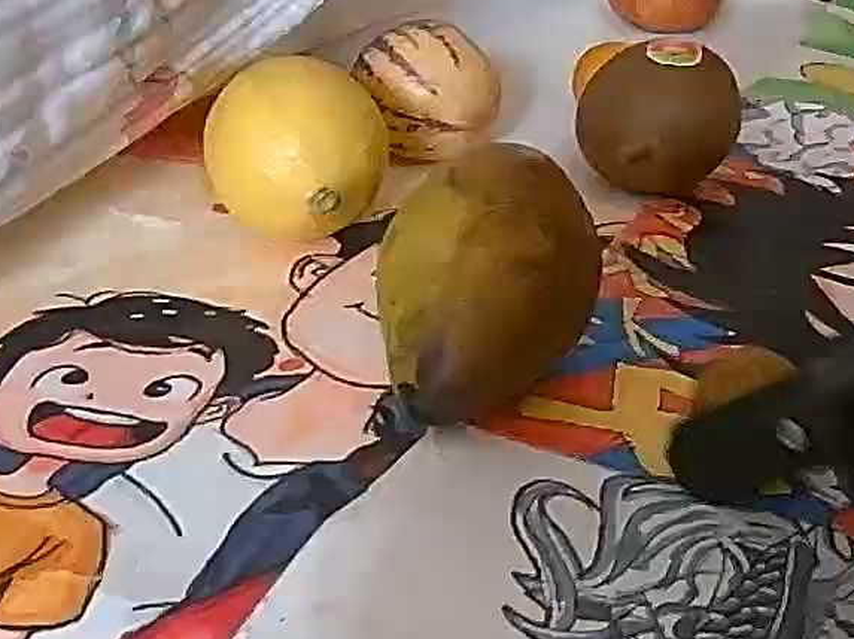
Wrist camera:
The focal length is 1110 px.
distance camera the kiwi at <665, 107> roughly 33.9 centimetres
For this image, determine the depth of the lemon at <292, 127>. roughly 29.2 centimetres
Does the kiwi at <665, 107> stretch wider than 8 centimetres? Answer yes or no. no
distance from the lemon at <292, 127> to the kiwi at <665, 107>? roughly 12.0 centimetres
